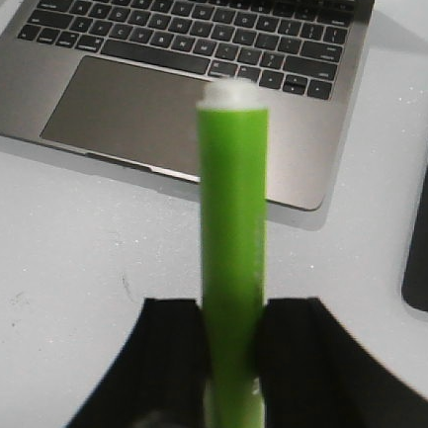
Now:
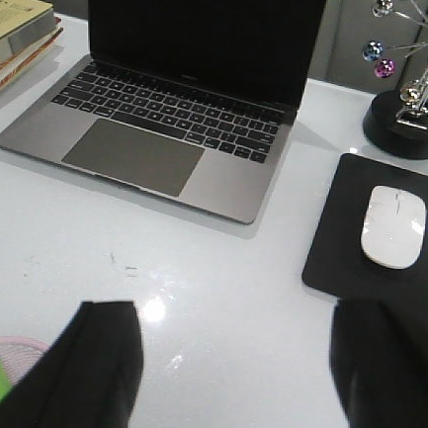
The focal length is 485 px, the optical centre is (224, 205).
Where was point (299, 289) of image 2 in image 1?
[400, 313]
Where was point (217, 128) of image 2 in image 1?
[255, 47]
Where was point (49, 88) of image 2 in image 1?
[13, 16]
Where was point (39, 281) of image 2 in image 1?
[31, 333]
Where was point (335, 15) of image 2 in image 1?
out of view
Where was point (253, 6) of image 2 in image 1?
out of view
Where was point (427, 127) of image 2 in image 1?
out of view
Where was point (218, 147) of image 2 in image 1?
[259, 81]
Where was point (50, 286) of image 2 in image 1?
[47, 339]
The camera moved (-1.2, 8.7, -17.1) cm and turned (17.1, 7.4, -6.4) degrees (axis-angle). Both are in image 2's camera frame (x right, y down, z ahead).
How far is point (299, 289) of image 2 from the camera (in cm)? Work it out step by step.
Match in image 1: (400, 313)
Lens distortion: small
With the camera's turn undone = (400, 313) rotated by (-17.1, -7.4, 6.4) degrees = (326, 491)
Disparity in y = 491 - 289 = 202 px
Pixels from centre = 491 - 205 = 286 px
Depth = (focal length × move down - pixels from centre × move ahead) / disparity = (485 × 8.7 - 286 × (-17.1)) / 202 = (4219.5 - (-4890.6)) / 202 = 9110.1 / 202 = 45.1 cm
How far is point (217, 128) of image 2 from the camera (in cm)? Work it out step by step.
Match in image 1: (255, 47)
Lens distortion: small
With the camera's turn undone = (255, 47) rotated by (-17.1, -7.4, 6.4) degrees = (201, 198)
Disparity in y = 198 - 128 = 70 px
Pixels from centre = 198 - 205 = -7 px
Depth = (focal length × move down - pixels from centre × move ahead) / disparity = (485 × 8.7 - (-7) × (-17.1)) / 70 = (4219.5 - 119.7) / 70 = 4099.8 / 70 = 58.6 cm
